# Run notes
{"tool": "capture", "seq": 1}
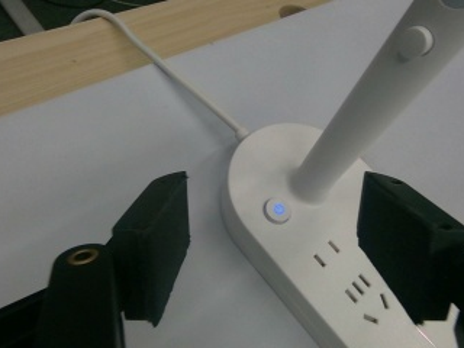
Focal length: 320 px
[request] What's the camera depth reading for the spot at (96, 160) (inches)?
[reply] 8.4 inches.
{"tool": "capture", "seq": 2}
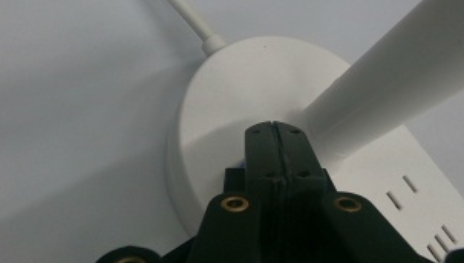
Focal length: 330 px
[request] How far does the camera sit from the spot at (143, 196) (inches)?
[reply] 5.0 inches.
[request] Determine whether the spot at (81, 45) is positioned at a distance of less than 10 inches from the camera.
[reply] Yes.
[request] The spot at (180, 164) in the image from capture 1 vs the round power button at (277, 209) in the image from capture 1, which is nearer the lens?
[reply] The round power button at (277, 209) in the image from capture 1.
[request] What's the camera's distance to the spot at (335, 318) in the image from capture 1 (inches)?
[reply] 6.2 inches.
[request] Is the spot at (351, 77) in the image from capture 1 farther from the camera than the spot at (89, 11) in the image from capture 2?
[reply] Yes.
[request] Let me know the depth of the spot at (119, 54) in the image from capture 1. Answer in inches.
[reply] 11.5 inches.
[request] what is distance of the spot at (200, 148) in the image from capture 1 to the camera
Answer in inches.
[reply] 9.1 inches.
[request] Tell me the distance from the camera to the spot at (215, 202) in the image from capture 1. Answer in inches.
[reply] 8.4 inches.
